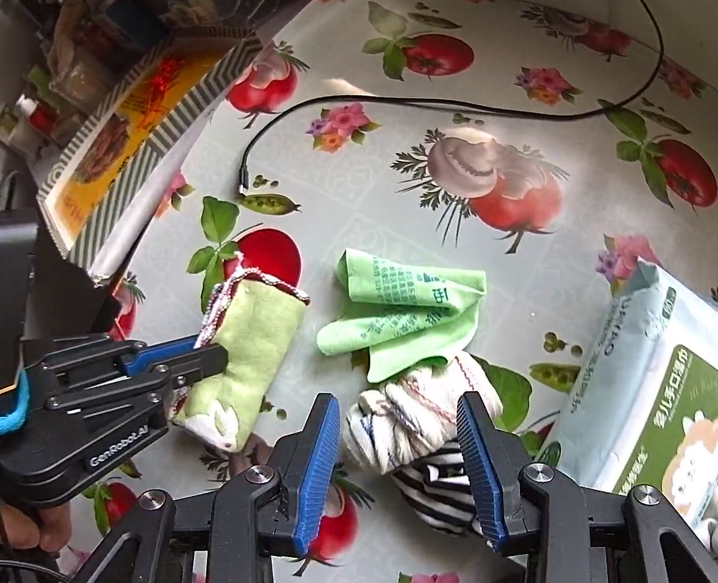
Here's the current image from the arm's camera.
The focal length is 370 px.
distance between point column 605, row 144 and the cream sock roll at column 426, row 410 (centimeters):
24.5
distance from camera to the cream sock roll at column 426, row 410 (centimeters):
16.6
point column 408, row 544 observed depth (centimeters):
18.1
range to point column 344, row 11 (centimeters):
28.9
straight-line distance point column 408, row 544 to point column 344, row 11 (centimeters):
44.4
